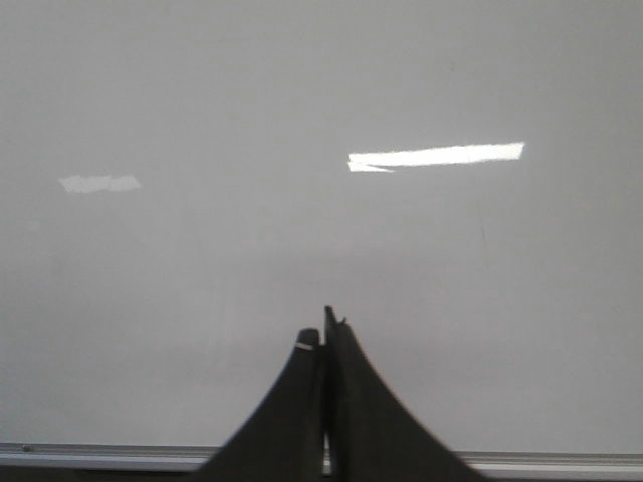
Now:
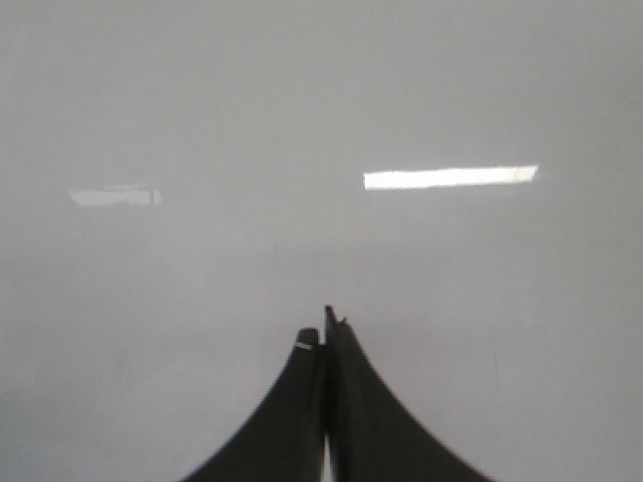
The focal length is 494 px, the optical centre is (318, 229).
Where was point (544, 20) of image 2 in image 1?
out of view
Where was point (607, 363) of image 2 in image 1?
[607, 229]
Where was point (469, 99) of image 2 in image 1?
out of view
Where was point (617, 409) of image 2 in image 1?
[619, 281]
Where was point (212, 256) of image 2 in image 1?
[160, 136]
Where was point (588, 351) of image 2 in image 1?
[585, 217]
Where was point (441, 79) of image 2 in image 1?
out of view
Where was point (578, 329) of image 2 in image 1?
[574, 193]
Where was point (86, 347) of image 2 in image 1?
[22, 248]
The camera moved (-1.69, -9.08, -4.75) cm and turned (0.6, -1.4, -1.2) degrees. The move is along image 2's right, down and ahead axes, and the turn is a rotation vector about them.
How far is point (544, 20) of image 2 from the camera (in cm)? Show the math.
In image 1: out of view, so can't triangulate
Estimated depth ≈ 37.0 cm
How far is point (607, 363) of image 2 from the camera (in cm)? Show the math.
In image 1: (607, 229)
Lens distortion: small
Corrected for the turn = (607, 229) rotated by (-0.6, 1.4, 1.2) degrees = (623, 240)
Disparity in y = 240 - 363 = -123 px
Pixels from centre = 240 - 229 = 11 px
Depth = (focal length * move down - pixels from centre * move ahead) / disparity = (494 * (-9.08) - 11 * (-4.75)) / (-123) = (-4485.52 - (-52.25)) / (-123) = -4433.27 / (-123) = 36.0 cm
